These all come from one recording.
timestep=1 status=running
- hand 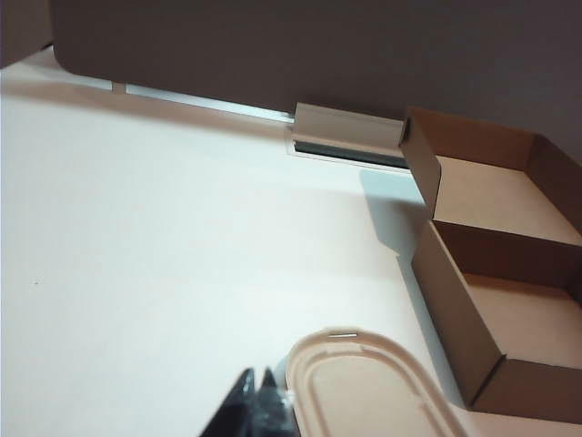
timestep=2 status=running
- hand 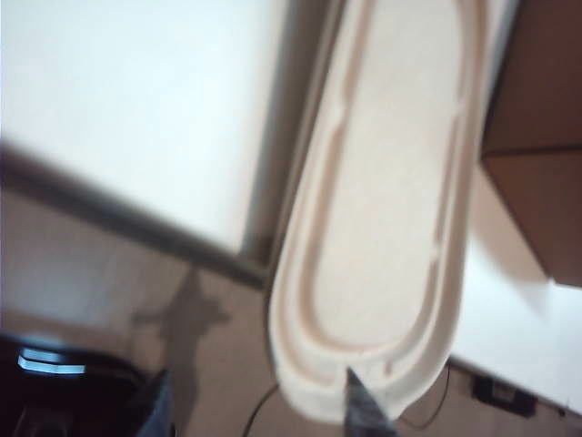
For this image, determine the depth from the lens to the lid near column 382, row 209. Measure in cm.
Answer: 17
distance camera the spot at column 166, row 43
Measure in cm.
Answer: 10
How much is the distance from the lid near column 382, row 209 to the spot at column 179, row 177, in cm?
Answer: 9
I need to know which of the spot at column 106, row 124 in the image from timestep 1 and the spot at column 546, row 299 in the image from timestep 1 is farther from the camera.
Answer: spot at column 106, row 124 in the image from timestep 1
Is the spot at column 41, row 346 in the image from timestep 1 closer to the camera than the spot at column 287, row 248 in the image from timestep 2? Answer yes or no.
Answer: No
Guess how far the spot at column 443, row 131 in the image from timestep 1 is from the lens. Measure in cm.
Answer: 61
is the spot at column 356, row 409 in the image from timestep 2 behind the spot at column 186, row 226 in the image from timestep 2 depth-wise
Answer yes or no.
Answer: No
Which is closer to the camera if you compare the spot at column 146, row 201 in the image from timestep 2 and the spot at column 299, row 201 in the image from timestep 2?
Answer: spot at column 146, row 201 in the image from timestep 2
